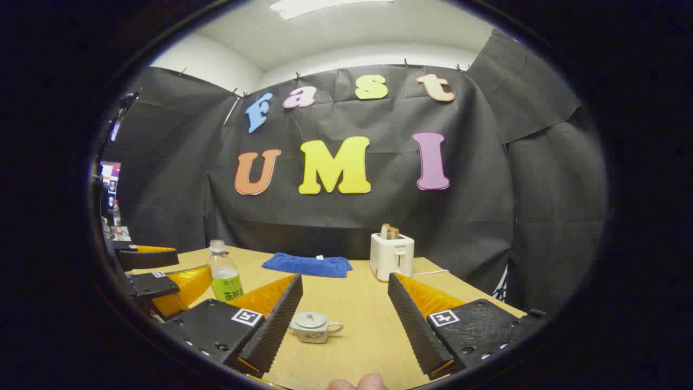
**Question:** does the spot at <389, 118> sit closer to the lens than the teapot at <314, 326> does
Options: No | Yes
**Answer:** No

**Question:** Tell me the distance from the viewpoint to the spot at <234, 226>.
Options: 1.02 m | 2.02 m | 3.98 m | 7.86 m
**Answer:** 1.02 m

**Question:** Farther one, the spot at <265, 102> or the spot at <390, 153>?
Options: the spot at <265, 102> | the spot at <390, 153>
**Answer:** the spot at <265, 102>

